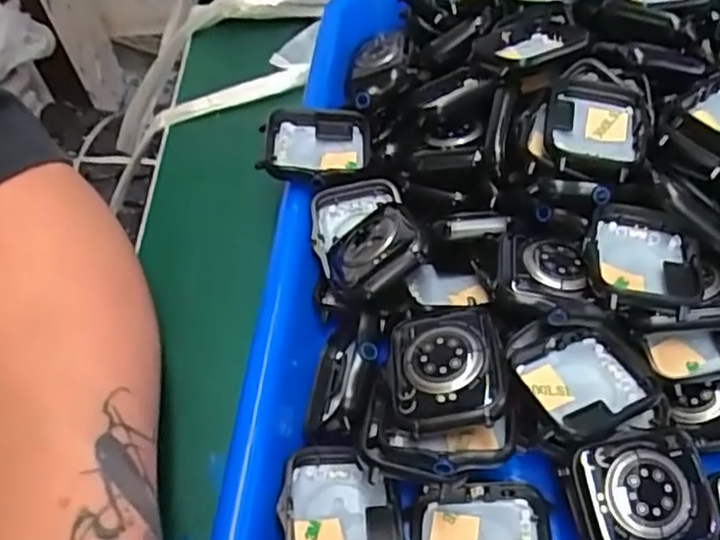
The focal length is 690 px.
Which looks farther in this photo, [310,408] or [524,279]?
[310,408]

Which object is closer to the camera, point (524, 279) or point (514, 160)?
point (524, 279)

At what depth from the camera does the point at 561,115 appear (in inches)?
10.26

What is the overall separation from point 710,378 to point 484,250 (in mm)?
92

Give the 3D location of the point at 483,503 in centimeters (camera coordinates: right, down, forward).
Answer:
(4.2, 7.8, 22.4)

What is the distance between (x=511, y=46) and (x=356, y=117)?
0.245 ft

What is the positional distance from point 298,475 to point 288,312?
0.232ft

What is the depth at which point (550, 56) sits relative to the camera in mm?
277

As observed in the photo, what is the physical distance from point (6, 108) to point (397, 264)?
166mm

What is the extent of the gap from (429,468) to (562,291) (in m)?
0.073

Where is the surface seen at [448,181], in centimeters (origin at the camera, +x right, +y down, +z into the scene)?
(3.8, -3.6, 28.2)

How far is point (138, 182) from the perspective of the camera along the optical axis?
1.285 ft

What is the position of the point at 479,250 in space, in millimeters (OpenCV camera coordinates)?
(46, -7, 259)

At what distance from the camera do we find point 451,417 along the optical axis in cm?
20.6

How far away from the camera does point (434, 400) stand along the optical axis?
20.9 cm

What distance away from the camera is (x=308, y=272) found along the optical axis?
11.03 inches

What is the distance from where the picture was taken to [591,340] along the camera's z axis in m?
0.230

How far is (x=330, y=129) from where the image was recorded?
0.308m

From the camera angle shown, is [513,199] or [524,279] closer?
[524,279]

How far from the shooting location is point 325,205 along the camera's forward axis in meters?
0.286

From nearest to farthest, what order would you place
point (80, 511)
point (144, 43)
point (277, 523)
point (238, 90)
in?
point (80, 511), point (277, 523), point (238, 90), point (144, 43)

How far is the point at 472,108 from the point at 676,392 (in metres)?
0.142

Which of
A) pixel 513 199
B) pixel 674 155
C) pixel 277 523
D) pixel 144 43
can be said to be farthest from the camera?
pixel 144 43
